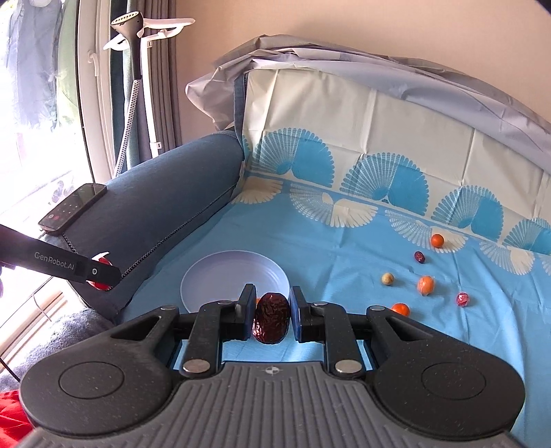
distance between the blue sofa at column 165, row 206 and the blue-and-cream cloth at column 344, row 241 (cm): 42.3
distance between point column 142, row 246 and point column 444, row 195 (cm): 80.1
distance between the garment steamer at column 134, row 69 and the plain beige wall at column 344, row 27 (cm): 73.2
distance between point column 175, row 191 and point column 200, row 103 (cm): 42.1
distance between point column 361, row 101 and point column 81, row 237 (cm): 75.0
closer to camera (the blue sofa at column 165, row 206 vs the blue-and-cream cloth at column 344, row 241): blue sofa
